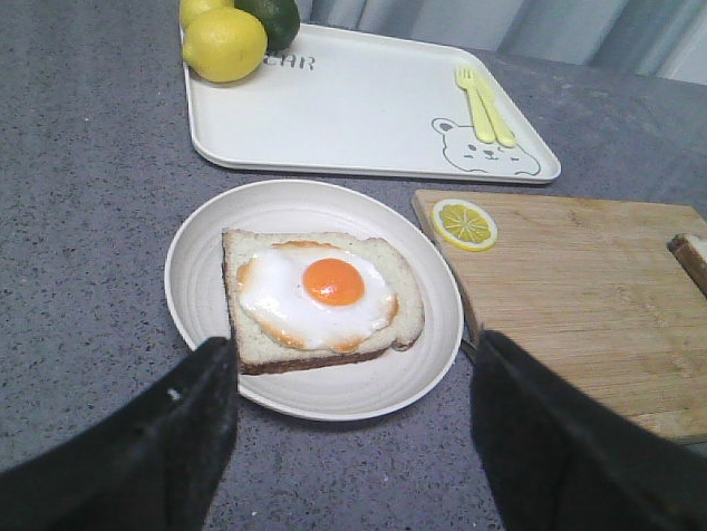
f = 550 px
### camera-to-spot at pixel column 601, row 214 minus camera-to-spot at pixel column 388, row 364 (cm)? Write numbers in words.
seventeen centimetres

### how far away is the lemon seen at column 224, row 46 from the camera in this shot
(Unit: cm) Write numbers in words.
forty-eight centimetres

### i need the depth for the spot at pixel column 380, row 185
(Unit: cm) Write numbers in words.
forty-eight centimetres

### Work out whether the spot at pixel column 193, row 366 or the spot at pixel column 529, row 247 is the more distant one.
the spot at pixel column 529, row 247

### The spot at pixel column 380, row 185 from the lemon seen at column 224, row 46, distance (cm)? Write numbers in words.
eighteen centimetres

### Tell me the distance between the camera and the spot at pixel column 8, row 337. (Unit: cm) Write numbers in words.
thirty centimetres

